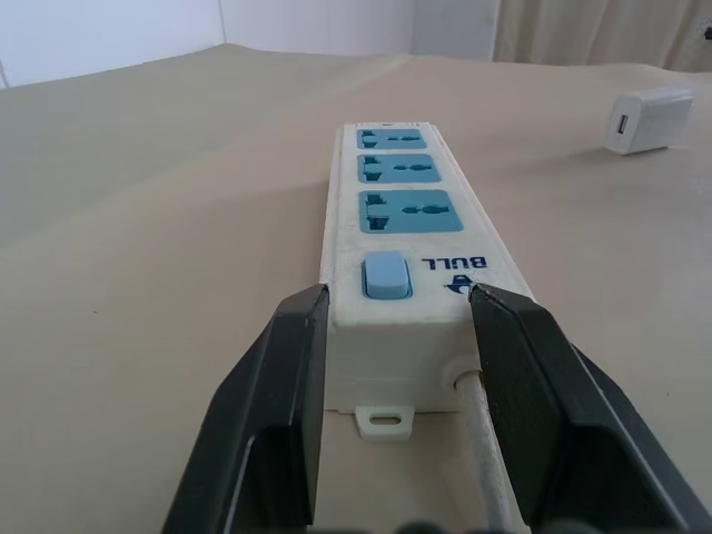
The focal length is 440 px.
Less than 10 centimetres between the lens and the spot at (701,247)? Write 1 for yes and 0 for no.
0

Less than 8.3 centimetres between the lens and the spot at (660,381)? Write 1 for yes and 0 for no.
0

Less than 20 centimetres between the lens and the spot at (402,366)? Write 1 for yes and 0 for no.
1

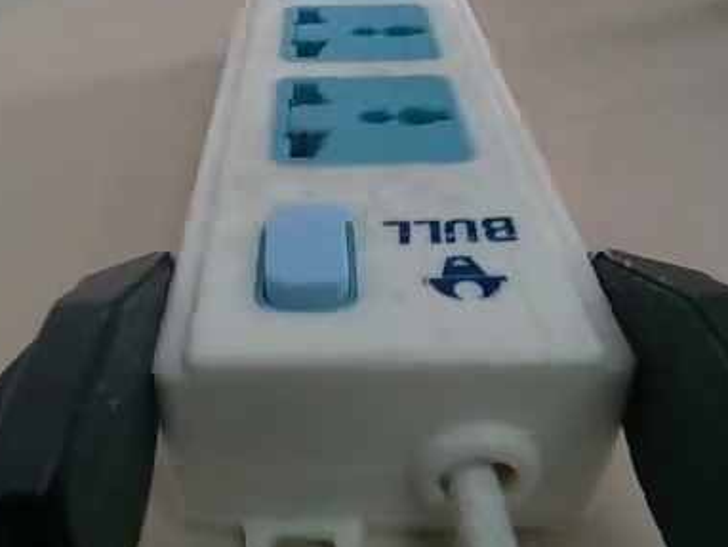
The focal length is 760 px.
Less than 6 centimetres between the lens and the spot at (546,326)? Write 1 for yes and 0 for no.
0

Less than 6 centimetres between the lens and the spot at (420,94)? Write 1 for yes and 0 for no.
0

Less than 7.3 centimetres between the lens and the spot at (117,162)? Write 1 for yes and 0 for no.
0

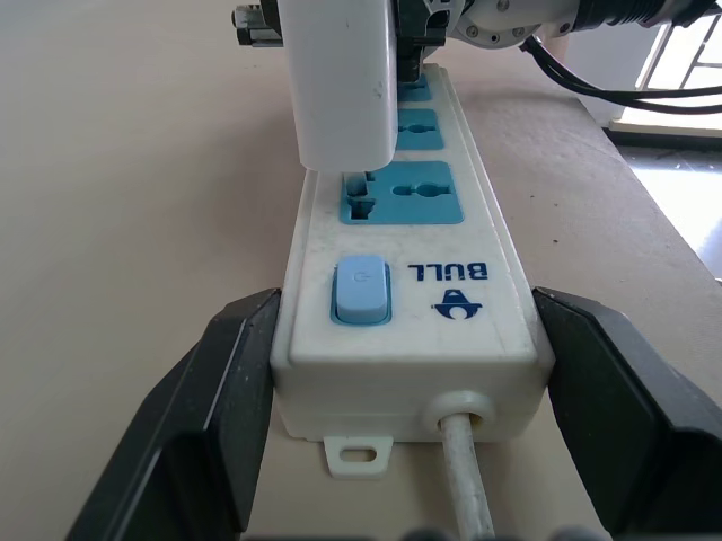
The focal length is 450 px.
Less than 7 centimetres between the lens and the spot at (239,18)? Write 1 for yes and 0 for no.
0

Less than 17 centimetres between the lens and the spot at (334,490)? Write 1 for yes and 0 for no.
1

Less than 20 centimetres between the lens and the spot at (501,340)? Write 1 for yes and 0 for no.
1

